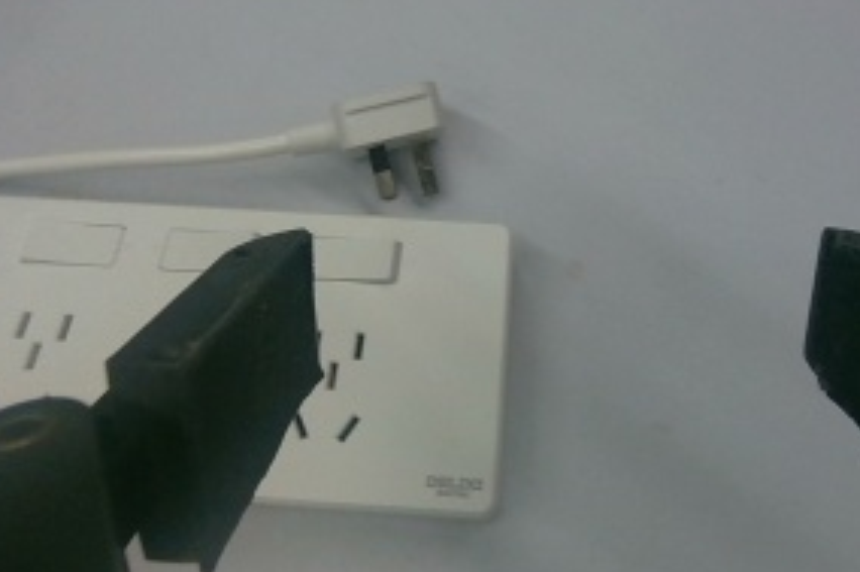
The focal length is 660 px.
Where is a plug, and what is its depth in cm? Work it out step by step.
Position in the image: (383, 122)
Opposite edges: (384, 92), (393, 198)
Span in pixels = sqrt((393 - 384)^2 + (198 - 92)^2) = 106 px
Physical span: about 3.7 cm
Depth = focal length * physical span / span in pixels = 660 * 3.7 / 106 = 23.0 cm
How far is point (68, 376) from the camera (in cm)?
18.8
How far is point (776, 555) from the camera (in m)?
0.19
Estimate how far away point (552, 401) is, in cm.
20.8
